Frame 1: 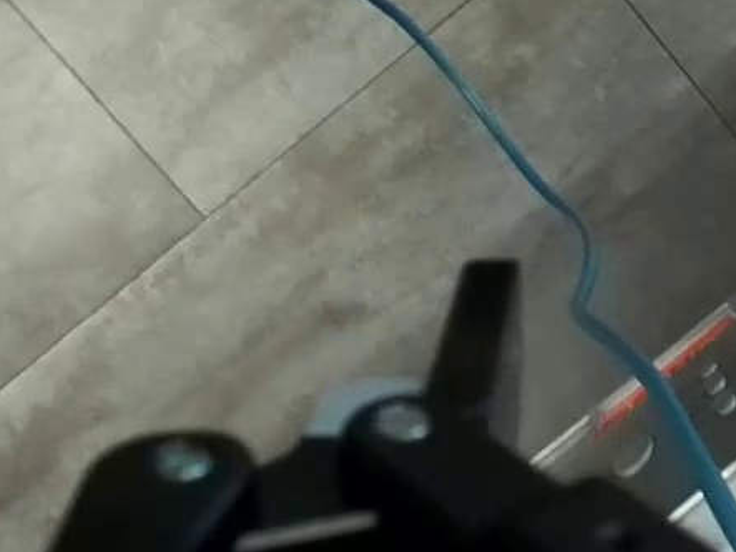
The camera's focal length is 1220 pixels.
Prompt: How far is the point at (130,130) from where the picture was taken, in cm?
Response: 126

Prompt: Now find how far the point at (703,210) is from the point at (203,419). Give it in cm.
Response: 55

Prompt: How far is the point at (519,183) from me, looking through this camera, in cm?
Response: 121

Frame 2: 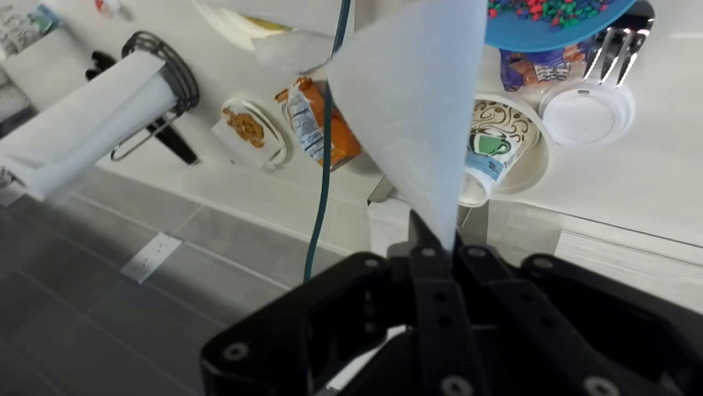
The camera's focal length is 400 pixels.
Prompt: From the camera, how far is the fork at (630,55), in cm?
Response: 37

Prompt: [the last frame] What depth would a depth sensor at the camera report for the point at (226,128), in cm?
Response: 80

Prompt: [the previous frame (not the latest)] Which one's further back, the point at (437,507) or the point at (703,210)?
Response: point at (703,210)

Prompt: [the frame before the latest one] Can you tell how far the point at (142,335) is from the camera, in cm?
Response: 130

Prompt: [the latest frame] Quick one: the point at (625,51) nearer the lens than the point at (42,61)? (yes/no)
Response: Yes.

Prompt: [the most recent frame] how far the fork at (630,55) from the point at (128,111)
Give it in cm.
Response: 72

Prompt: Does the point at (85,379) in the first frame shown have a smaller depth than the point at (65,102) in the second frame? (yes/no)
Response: No.

